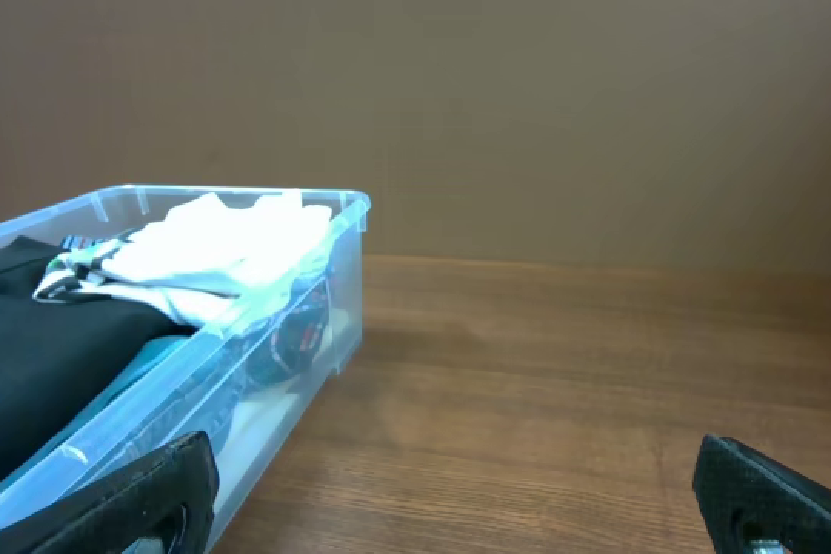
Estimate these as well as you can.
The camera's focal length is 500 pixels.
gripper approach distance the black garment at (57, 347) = 14.8 cm
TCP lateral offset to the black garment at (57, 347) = left: 21.8 cm
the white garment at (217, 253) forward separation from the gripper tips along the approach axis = 22.2 cm
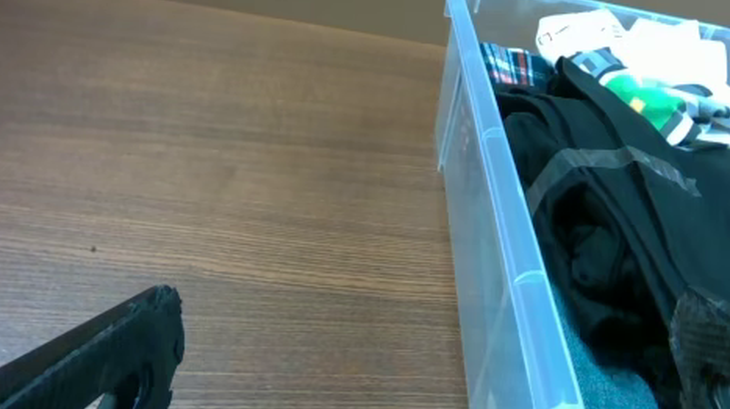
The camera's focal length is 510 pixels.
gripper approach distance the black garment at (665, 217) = 9.2 cm
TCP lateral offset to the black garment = right: 9.2 cm
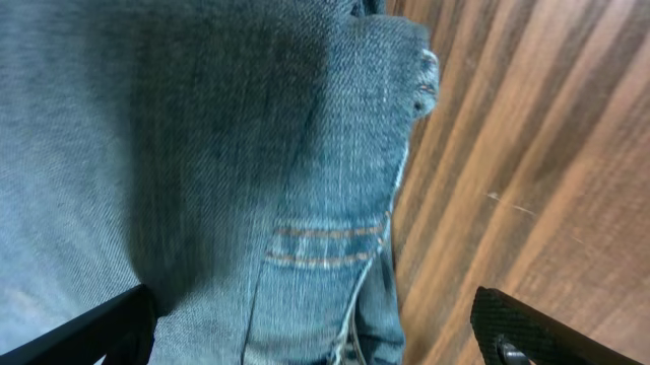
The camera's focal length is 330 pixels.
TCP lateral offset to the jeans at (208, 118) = left: 2.3 cm
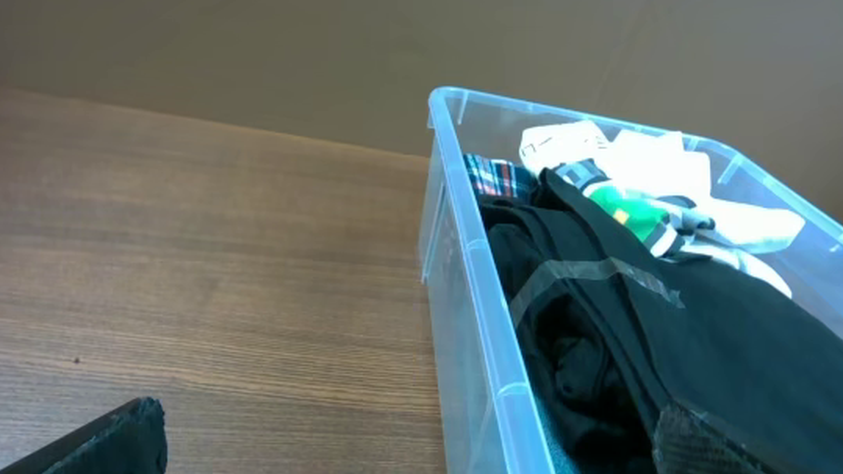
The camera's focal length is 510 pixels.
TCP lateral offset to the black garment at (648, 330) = right: 9.2 cm
